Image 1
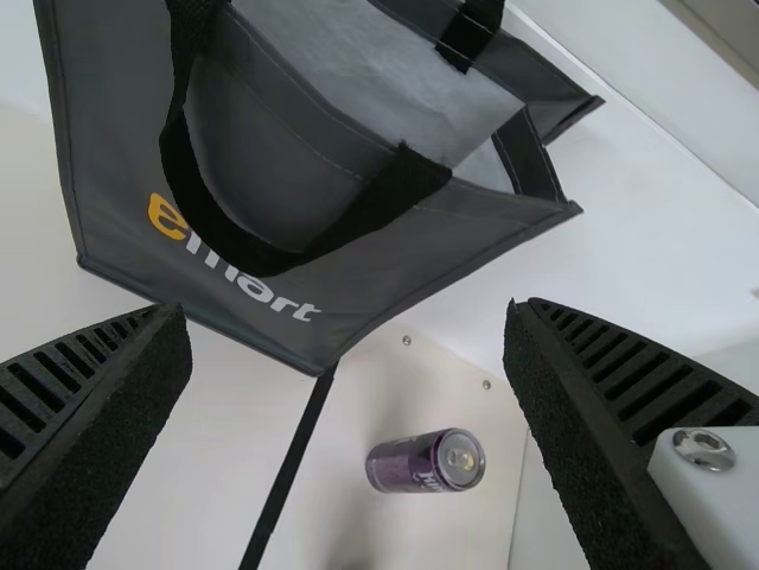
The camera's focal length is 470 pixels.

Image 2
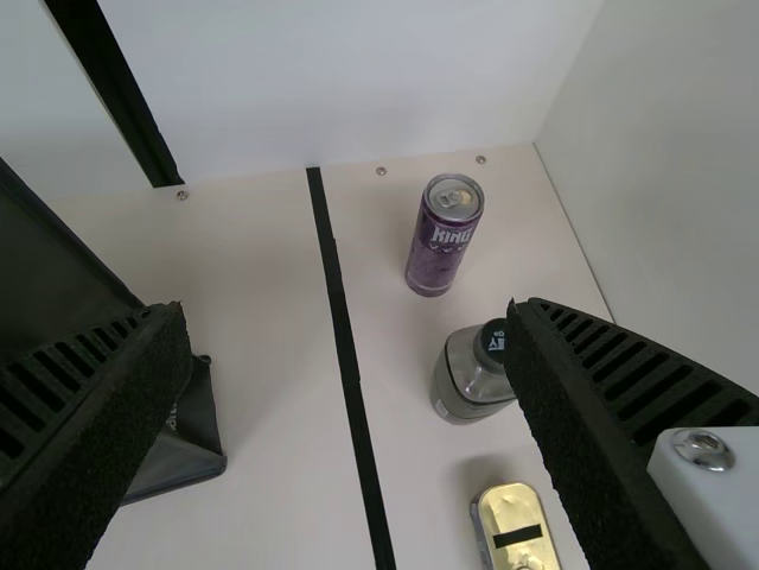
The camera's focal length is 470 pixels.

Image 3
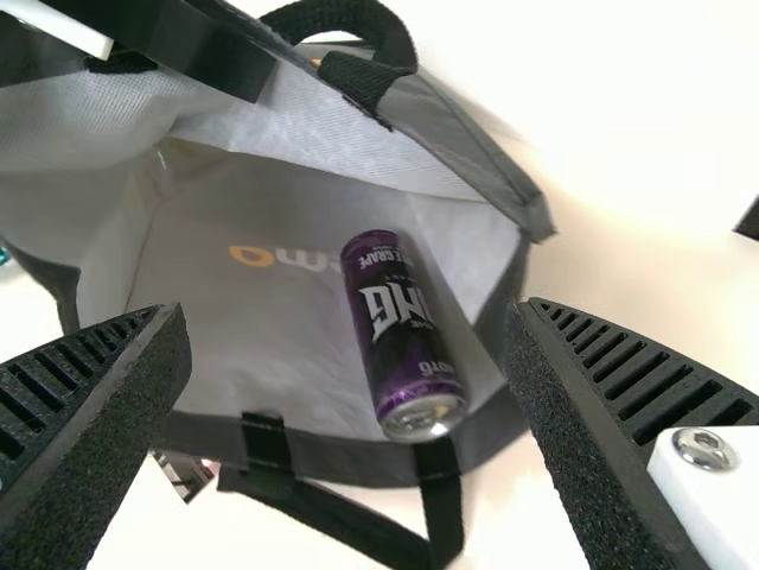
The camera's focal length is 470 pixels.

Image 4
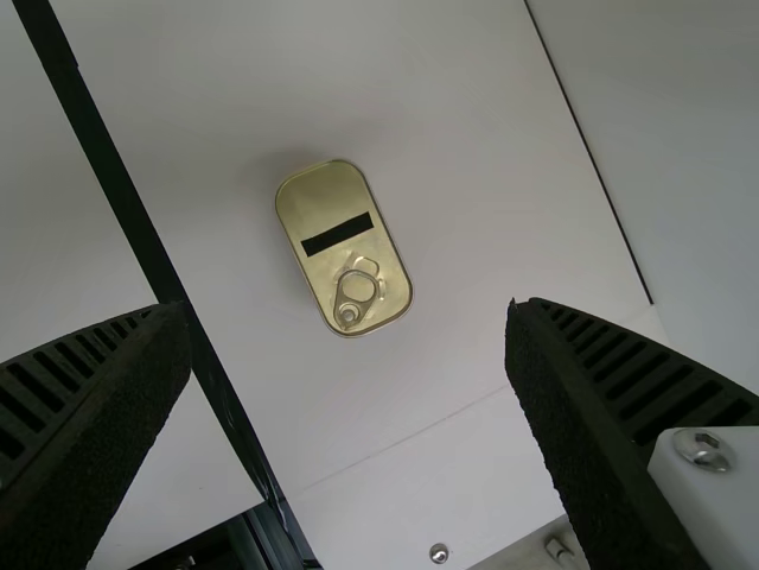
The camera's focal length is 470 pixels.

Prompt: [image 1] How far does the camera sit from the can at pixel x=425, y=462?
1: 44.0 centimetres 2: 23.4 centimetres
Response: 1

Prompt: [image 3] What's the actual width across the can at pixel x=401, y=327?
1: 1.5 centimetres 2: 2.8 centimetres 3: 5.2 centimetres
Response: 3

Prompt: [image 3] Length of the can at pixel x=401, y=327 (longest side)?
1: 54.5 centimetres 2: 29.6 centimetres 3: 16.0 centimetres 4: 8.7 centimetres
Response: 3

